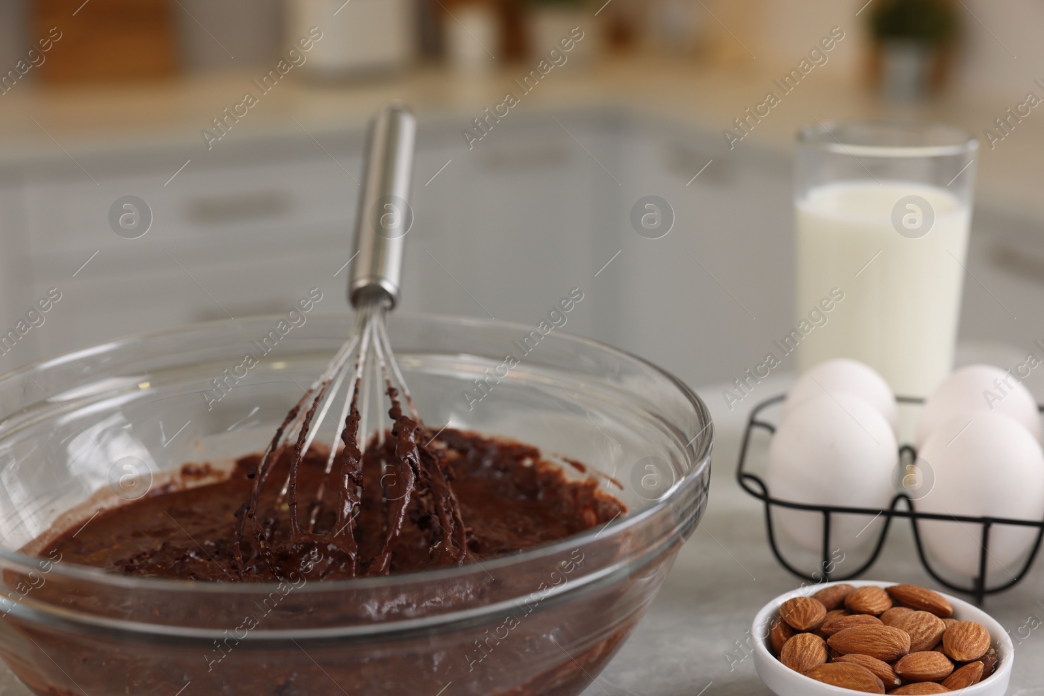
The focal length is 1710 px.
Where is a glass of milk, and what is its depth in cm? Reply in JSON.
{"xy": [882, 246], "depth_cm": 72.1}
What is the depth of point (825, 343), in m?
0.73
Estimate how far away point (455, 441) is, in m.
0.61
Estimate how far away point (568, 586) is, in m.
0.47
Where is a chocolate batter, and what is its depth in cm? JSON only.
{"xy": [214, 516], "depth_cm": 56.7}
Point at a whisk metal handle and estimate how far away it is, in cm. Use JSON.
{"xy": [383, 205], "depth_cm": 60.1}
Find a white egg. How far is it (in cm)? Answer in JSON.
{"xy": [831, 469], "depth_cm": 57.7}
